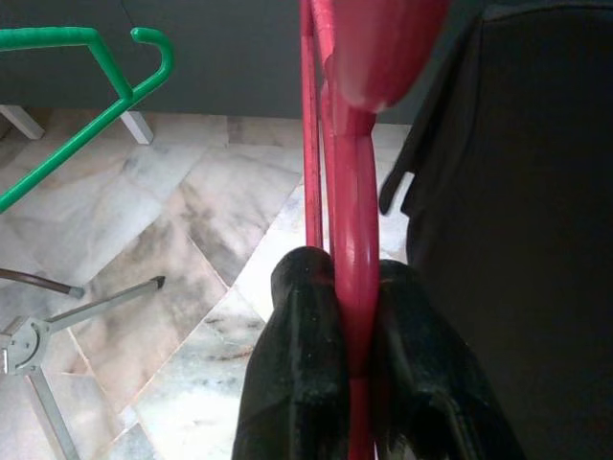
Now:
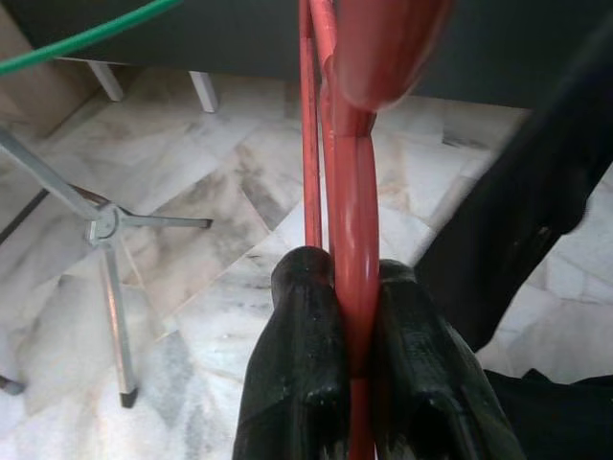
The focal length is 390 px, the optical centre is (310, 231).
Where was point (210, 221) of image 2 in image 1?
[162, 279]
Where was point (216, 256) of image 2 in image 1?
[172, 325]
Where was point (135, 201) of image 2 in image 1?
[71, 266]
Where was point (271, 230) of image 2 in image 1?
[229, 286]
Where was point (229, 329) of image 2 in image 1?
[196, 414]
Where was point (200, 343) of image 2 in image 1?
[165, 436]
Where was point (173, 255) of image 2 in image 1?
[123, 330]
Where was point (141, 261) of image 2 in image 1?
[86, 341]
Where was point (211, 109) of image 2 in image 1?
[145, 140]
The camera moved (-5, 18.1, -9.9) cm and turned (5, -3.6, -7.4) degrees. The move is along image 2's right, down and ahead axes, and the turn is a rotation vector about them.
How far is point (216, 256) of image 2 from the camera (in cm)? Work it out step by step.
Match in image 1: (172, 325)
Lens distortion: small
Corrected for the turn = (172, 325) rotated by (-5, 3.6, 7.4) degrees = (183, 342)
Parallax in y = 342 - 256 = 86 px
Pixels from centre = 342 - 231 = 111 px
Depth = (focal length * move down - pixels from centre * move ahead) / parallax = (390 * 18.1 - 111 * (-9.9)) / 86 = (7059 - (-1098.9)) / 86 = 8157.9 / 86 = 94.9 cm
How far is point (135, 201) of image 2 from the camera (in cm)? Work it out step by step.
Match in image 1: (71, 266)
Lens distortion: small
Corrected for the turn = (71, 266) rotated by (-5, 3.6, 7.4) degrees = (97, 270)
Parallax in y = 270 - 201 = 69 px
Pixels from centre = 270 - 231 = 39 px
Depth = (focal length * move down - pixels from centre * move ahead) / parallax = (390 * 18.1 - 39 * (-9.9)) / 69 = (7059 - (-386.1)) / 69 = 7445.1 / 69 = 107.9 cm
